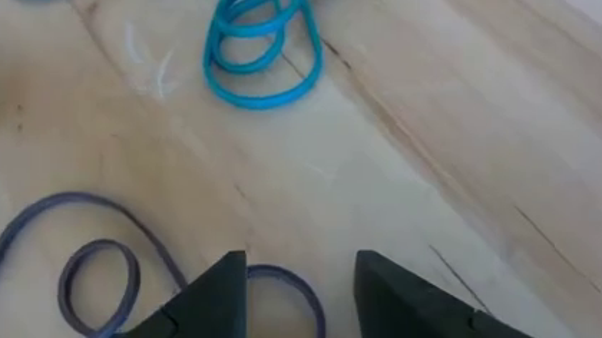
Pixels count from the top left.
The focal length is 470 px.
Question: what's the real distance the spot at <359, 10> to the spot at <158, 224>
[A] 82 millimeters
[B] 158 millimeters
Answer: A

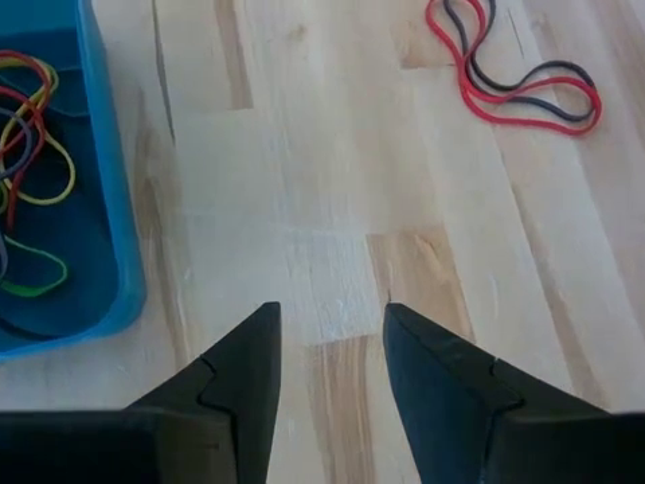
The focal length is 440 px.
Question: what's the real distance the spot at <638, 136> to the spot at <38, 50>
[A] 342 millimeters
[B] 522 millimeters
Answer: A

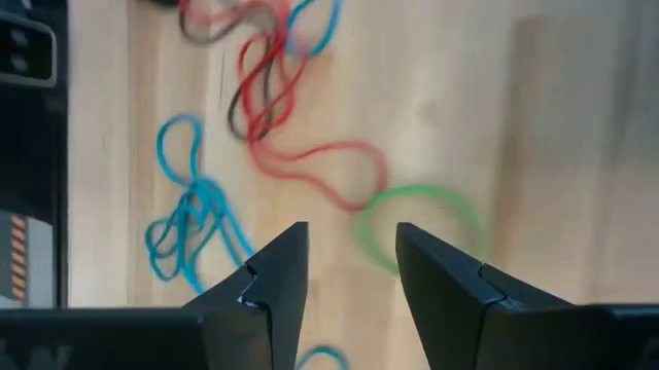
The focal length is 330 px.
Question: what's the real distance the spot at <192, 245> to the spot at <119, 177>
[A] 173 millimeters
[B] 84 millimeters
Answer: B

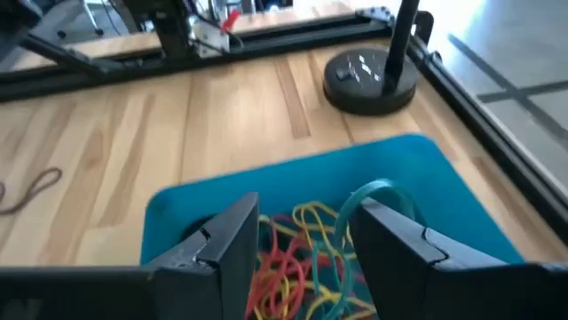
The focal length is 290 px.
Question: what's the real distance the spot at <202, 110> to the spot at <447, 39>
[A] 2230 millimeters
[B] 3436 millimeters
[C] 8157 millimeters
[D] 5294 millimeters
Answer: A

